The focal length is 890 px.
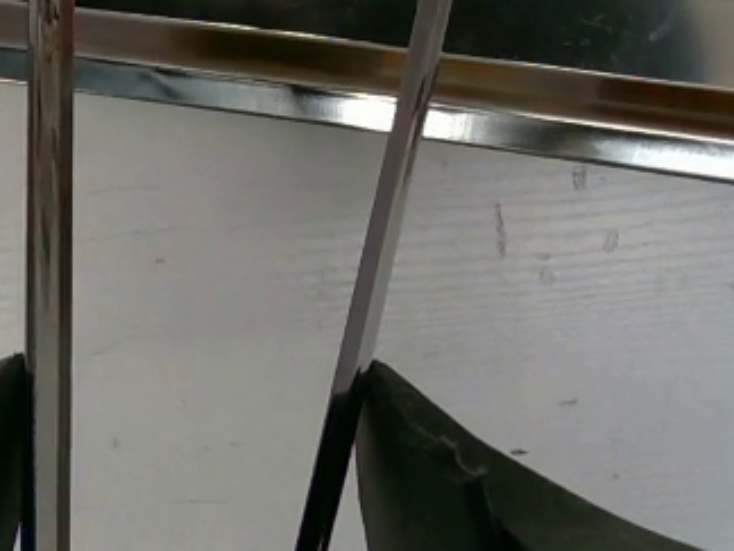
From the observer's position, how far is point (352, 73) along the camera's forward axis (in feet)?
0.751

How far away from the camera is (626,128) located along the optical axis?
227mm

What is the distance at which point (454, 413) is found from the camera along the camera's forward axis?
0.270m

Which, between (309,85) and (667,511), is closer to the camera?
(309,85)

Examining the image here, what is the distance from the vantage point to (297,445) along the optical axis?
279 mm

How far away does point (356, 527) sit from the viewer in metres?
0.289

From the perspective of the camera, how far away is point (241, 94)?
233mm

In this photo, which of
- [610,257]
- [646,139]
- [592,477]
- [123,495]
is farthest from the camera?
[123,495]

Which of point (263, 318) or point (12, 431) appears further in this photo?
point (263, 318)

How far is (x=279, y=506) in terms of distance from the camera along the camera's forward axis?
11.39 inches

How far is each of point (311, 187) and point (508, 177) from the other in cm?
5.2

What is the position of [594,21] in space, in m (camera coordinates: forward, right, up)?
(0.223, 0.054, 0.061)

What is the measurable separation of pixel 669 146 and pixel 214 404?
14.9 centimetres

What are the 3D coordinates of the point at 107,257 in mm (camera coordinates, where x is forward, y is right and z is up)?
(260, -78, 6)

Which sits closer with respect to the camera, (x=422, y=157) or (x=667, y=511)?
(x=422, y=157)

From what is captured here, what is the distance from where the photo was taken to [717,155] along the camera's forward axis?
0.743 feet

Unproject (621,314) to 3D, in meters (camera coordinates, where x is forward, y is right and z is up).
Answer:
(0.253, 0.068, -0.010)

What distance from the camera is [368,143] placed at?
9.48 inches

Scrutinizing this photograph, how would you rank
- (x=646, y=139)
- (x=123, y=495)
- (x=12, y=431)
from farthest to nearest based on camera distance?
1. (x=123, y=495)
2. (x=646, y=139)
3. (x=12, y=431)

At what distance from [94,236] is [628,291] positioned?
0.498ft

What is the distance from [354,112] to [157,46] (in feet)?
0.182

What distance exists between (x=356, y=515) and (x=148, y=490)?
0.070 metres

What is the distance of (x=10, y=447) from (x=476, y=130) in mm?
144
